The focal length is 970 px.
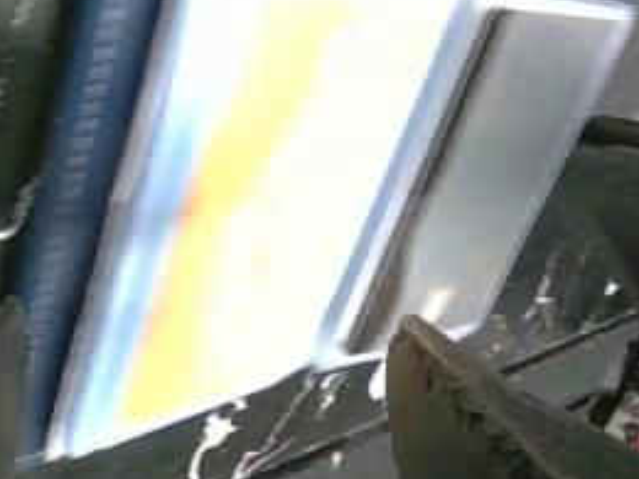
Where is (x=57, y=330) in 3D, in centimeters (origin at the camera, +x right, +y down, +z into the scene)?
(-4.5, 1.5, 16.1)

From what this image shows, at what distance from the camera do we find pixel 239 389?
203 mm

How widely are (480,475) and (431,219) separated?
0.121 m

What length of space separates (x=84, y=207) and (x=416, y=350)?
0.057 meters

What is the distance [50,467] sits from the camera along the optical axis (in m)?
0.191

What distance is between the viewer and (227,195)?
16.5 centimetres

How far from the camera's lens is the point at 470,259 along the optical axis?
239 millimetres

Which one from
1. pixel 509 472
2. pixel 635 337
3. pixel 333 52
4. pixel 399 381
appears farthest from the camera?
pixel 635 337

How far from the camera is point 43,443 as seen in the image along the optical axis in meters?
0.179

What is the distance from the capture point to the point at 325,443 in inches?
10.91

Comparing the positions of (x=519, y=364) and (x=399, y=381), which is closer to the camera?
(x=399, y=381)

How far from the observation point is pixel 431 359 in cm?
12.2

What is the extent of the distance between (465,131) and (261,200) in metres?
0.056

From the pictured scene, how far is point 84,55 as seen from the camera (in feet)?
0.448

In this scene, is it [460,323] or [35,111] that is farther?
[460,323]

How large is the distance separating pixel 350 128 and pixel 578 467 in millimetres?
100

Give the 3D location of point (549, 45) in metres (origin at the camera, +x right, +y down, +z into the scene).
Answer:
(0.049, -0.042, 0.212)

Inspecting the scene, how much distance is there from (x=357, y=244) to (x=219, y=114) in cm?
5.8

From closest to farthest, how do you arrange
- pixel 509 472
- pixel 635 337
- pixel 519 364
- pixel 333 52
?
pixel 509 472
pixel 333 52
pixel 519 364
pixel 635 337

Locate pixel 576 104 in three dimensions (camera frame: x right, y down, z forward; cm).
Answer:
(6.0, -3.2, 23.4)

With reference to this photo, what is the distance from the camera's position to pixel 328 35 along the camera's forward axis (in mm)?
161

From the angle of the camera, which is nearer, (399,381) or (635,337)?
(399,381)

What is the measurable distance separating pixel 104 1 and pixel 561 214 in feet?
0.655
